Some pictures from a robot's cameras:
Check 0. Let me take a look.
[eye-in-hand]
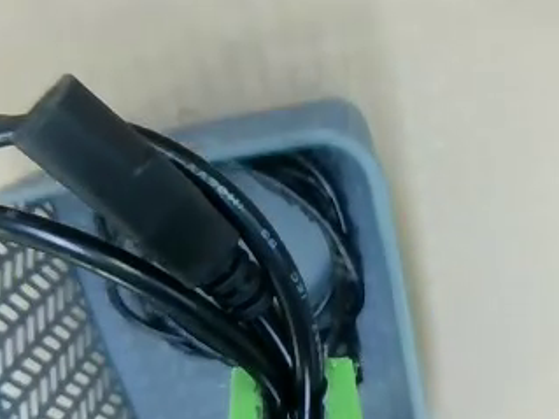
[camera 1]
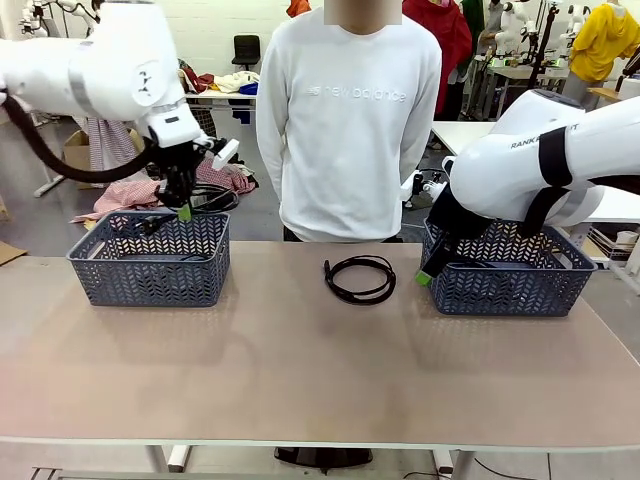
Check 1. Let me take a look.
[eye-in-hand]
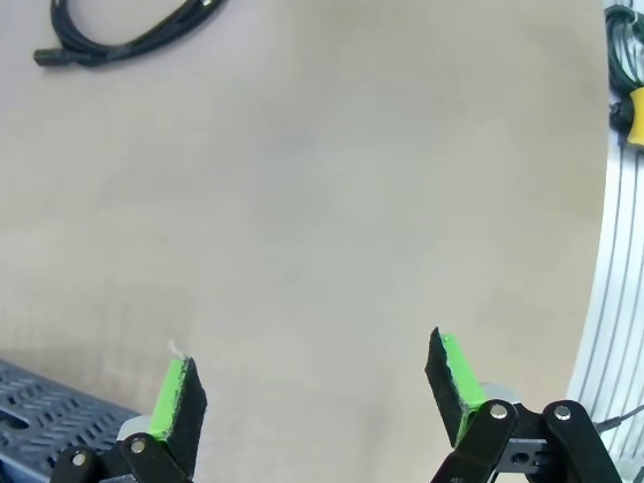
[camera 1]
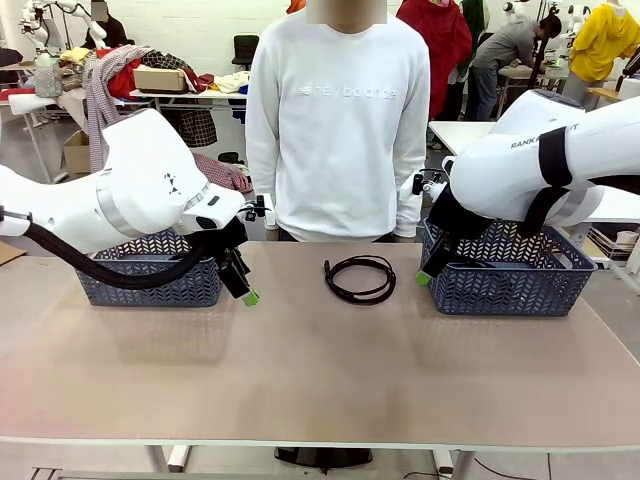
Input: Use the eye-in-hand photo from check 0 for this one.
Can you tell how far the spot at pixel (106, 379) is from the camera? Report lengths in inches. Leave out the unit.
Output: 16.6
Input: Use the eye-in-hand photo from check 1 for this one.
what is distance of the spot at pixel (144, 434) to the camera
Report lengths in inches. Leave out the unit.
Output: 3.6
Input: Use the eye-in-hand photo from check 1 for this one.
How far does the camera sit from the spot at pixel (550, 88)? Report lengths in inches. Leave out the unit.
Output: 11.3
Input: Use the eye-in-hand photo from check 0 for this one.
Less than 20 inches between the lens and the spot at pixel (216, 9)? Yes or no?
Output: Yes
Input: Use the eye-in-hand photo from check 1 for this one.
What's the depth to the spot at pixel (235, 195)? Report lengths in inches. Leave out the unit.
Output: 10.9
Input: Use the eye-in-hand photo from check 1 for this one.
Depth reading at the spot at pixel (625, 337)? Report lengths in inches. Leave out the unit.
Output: 17.0
